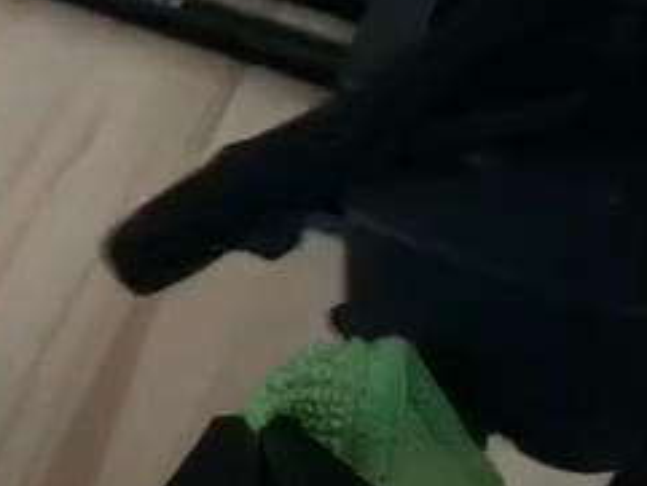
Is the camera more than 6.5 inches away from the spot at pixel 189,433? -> yep
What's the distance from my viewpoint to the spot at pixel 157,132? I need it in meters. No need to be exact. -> 0.47 meters
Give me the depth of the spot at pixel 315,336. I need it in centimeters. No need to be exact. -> 42 centimeters
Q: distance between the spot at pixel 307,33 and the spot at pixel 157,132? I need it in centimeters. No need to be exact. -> 10 centimeters
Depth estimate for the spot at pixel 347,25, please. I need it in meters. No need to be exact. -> 0.52 meters
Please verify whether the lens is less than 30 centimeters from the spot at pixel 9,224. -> nope
